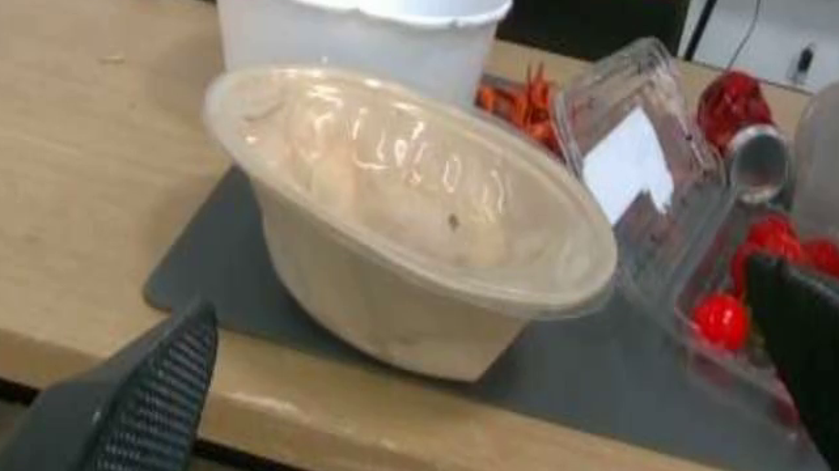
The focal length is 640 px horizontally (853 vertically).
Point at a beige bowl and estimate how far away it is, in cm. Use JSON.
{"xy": [429, 232], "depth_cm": 33.0}
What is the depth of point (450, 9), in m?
0.516
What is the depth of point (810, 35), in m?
2.676
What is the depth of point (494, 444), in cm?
26.8
